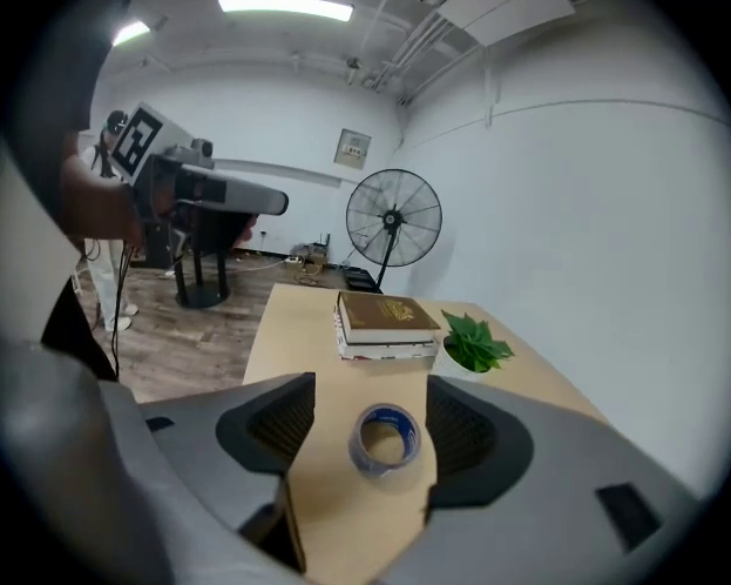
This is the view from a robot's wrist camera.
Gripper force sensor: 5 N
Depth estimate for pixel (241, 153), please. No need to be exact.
~1.8 m.
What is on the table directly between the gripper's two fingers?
It is a roll of clear tape.
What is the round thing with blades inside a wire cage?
A black fan
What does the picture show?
A gripper reaches over a light wooden table holding a roll of tape, stacked books and a potted plant, with a fan and people in the room beyond.
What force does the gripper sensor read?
5 N
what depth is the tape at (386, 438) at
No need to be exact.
~0.2 m.
